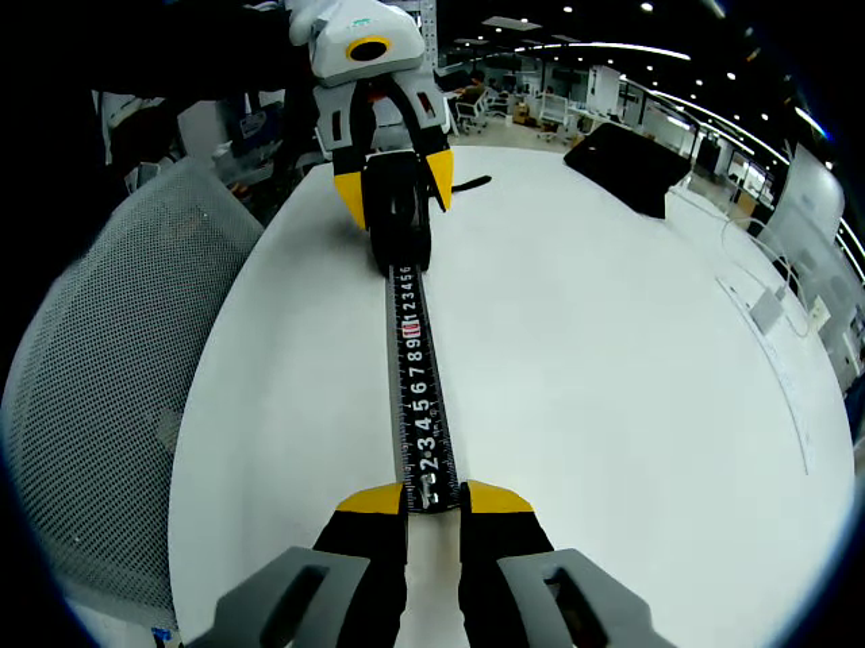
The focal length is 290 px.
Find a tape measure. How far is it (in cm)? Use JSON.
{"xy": [430, 479], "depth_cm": 11.6}
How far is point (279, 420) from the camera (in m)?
0.147
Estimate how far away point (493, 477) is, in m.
0.128
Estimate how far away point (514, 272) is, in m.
0.217
